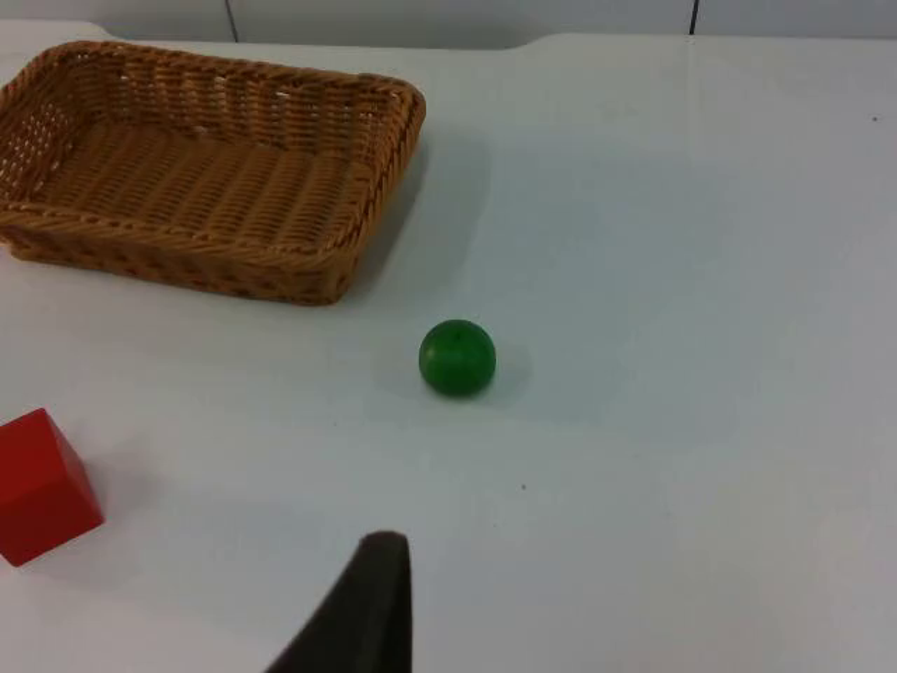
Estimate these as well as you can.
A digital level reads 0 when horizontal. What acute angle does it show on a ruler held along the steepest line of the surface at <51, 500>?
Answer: 87 degrees
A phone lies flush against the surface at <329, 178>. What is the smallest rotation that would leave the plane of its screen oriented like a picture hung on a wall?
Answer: 89 degrees
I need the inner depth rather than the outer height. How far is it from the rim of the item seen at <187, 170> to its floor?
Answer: 49 mm
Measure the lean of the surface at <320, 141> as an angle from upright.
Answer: 22 degrees
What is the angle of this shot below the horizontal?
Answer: 48 degrees
